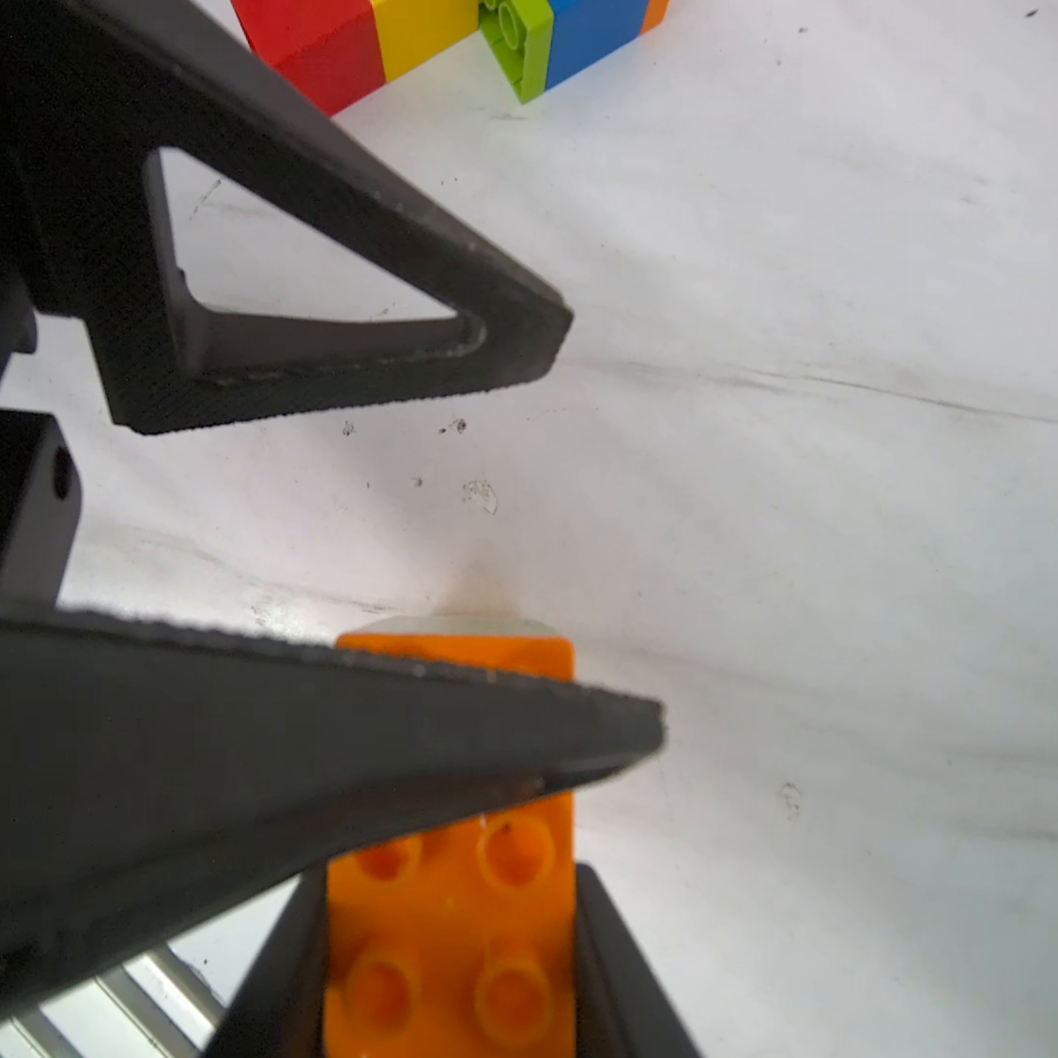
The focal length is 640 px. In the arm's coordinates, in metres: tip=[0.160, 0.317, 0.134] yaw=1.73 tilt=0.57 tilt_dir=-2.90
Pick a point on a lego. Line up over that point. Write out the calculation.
Lego: pixel (452, 908)
Spot straight below the gripper: (451, 914)
Gap right in the picture ~ 0.001 m
Gap up in the picture ~ 0.009 m
Picture right, in the arm's axes = (cos(yaw), sin(yaw)) = (cos(1.73), sin(1.73)) = (-0.159, 0.987)
Picture up, in the arm's axes = (-sin(yaw), cos(yaw)) = (-0.987, -0.159)
Move = gap right * picture right + gap up * picture up = 0.001 * (-0.159, 0.987) + 0.009 * (-0.987, -0.159) = (-0.009, 0.000) m
New position = tip + move = (0.160, 0.317) + (-0.009, 0.000) = (0.151, 0.317) m
Length of the move = sqrt((-0.009)**2 + 0.000**2) = 0.009 m
Lined up before moving (within 0.02 m)? 0.009 < 0.02, so yes
